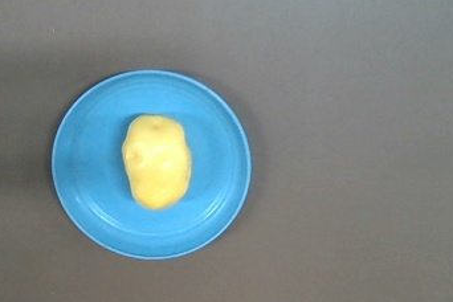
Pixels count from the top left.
If you wanted to hide one of these under the other, which would go on top, the plate at (88, 168) or the yellow potato?
=> the plate
If the camera turned toward the plate at (88, 168) and badly overshot, from which edge of the view would the plate at (88, 168) leave, left or right?
=> right
Which side should I shove the yellow potato from, right or left, so it slides out of the frame across the more distant side edge?
=> left
